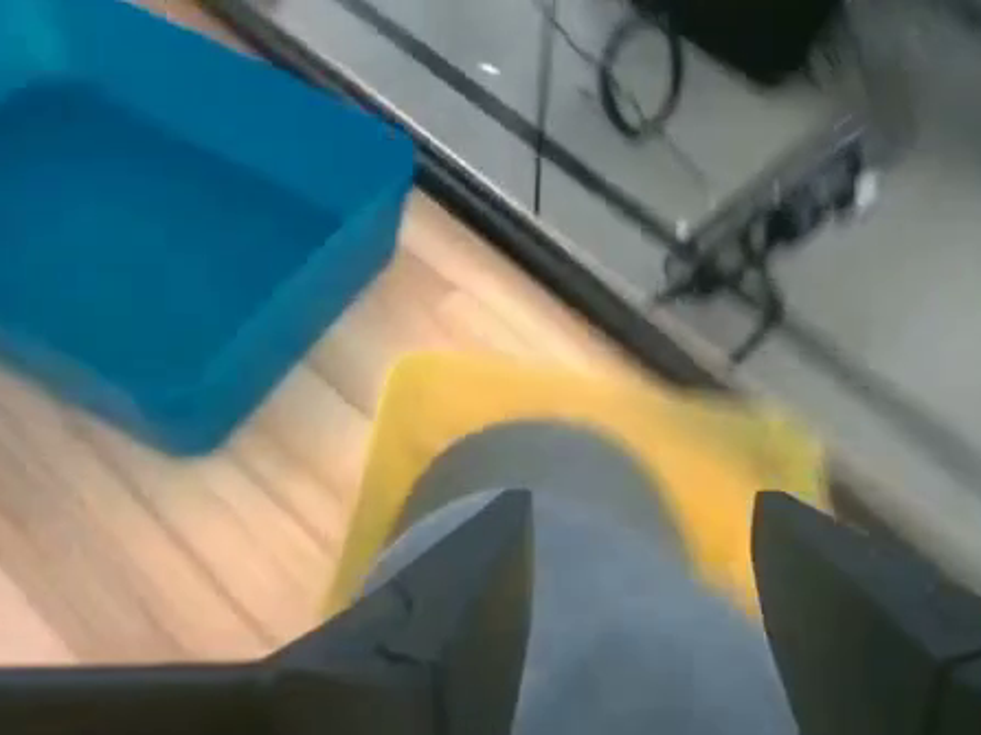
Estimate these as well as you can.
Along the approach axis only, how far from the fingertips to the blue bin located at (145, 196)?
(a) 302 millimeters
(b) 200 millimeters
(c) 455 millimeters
(a)
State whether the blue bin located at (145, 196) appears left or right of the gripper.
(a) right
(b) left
(b)
